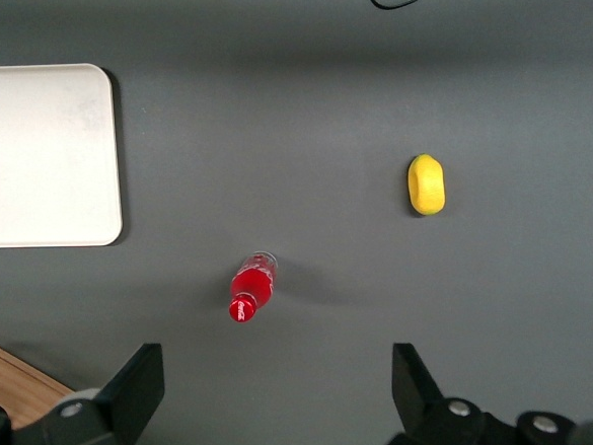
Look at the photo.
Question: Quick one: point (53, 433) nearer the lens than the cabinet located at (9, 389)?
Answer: yes

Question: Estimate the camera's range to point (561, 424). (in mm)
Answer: 88 millimeters

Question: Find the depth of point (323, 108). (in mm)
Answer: 576 millimeters

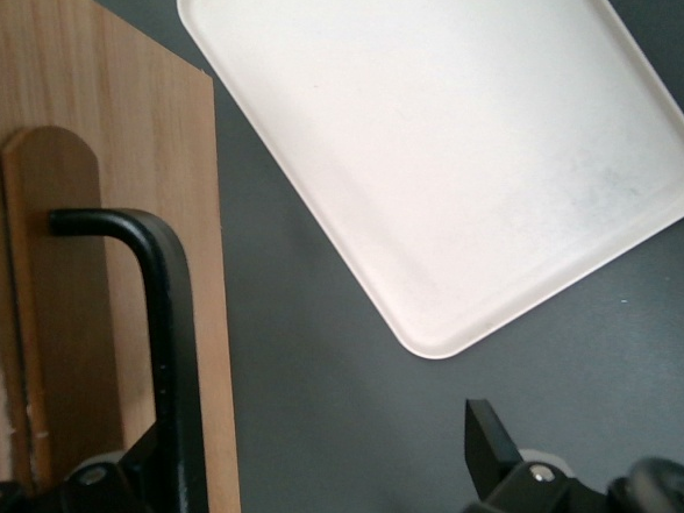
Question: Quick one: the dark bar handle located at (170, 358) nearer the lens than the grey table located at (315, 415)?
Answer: yes

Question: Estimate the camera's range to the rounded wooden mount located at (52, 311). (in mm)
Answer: 118 millimeters

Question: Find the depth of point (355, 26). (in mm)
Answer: 358 millimeters

